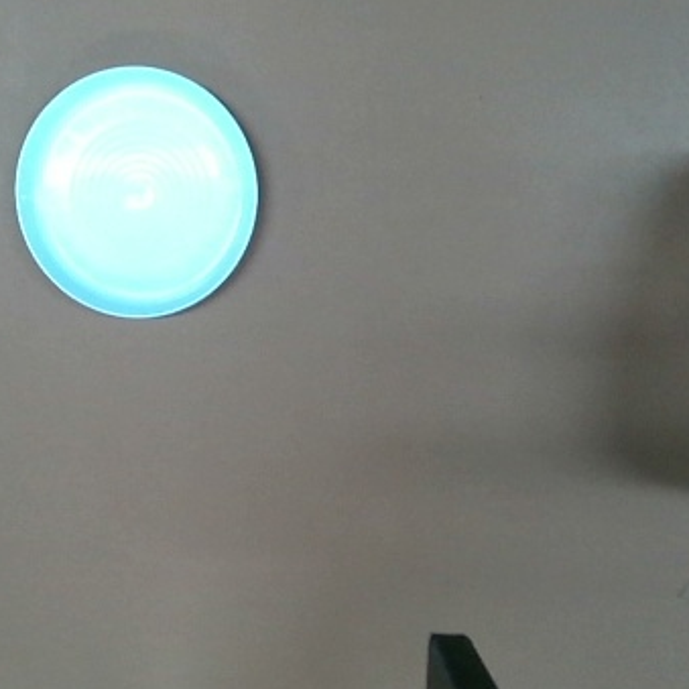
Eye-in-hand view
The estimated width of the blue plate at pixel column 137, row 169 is 183 millimetres.
